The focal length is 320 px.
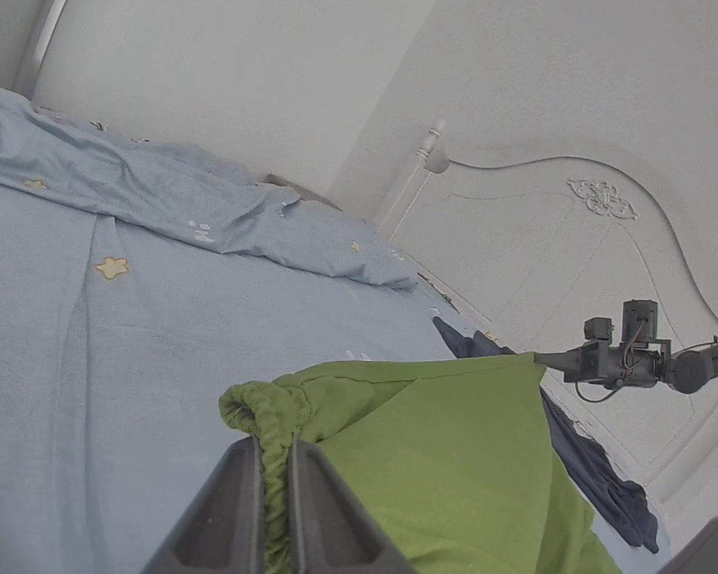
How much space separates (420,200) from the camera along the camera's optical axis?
4.309 ft

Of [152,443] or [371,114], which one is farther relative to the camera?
[371,114]

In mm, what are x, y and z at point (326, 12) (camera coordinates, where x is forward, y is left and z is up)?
(1239, 80, 1285)

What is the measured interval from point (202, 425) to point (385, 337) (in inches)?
14.37

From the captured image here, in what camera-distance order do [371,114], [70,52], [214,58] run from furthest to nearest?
[371,114]
[214,58]
[70,52]

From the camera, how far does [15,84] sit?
24.26 inches

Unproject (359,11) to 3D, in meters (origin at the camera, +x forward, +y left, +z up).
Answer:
(1.316, -0.077, 1.350)

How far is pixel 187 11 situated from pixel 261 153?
0.731 m

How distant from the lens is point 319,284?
22.06 inches

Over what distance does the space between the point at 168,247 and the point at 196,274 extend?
0.062m

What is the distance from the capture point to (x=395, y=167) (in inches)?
58.54

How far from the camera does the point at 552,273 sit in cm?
95.6

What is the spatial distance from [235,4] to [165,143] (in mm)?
1020

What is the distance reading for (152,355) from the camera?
20.4 cm

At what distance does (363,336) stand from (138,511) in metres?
0.375

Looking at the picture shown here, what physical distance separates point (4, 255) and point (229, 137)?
136.3 cm

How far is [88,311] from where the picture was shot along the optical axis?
19.1cm

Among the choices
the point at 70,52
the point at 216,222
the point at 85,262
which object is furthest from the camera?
the point at 70,52

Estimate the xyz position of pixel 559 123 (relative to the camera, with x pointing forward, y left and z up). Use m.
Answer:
(0.985, -0.710, 0.533)

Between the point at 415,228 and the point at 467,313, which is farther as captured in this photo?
the point at 415,228

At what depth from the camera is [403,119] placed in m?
1.501

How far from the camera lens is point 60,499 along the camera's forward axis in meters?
0.091

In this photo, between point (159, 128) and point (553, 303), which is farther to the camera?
point (159, 128)
